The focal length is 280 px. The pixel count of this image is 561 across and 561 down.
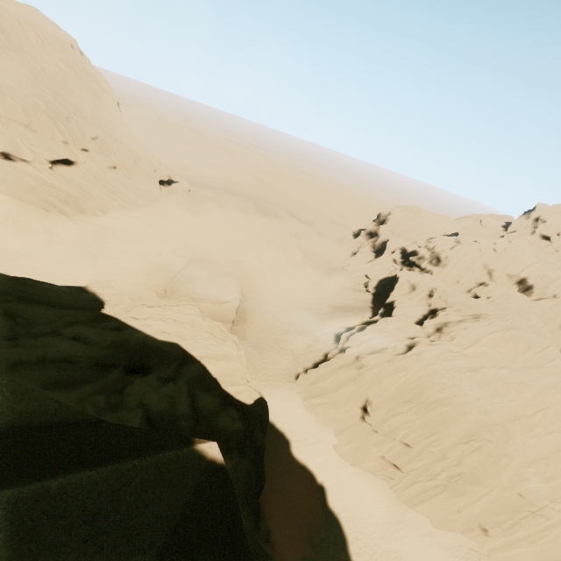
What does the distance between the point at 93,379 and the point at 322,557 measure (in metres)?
21.6

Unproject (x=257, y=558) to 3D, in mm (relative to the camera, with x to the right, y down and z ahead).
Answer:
(-164, 1965, 1980)

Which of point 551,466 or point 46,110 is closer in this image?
point 551,466

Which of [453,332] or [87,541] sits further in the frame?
[453,332]

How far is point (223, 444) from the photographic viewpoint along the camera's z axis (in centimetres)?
1545

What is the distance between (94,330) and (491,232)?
213 feet

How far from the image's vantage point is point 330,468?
84.4 feet

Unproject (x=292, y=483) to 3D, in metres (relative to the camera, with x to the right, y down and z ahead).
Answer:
(1.01, 17.26, 23.86)

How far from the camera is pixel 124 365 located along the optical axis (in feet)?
50.2

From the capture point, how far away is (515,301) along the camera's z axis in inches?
1533

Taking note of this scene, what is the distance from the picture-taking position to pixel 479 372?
1093 inches

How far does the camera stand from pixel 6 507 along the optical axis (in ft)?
2.74

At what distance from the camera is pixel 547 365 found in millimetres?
29953

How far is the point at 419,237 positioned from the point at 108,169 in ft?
211

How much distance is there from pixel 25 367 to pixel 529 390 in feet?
133

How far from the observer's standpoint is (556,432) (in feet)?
92.2

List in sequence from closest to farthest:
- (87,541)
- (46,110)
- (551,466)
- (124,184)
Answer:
(87,541) → (551,466) → (46,110) → (124,184)

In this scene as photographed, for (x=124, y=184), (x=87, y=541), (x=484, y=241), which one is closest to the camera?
(x=87, y=541)

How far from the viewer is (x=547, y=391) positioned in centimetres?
2809

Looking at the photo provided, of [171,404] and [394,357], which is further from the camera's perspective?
[394,357]

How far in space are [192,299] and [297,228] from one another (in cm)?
4056

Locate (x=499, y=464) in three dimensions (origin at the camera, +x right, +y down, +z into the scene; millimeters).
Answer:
(19383, 16275, 24859)

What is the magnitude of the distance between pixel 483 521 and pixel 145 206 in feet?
179
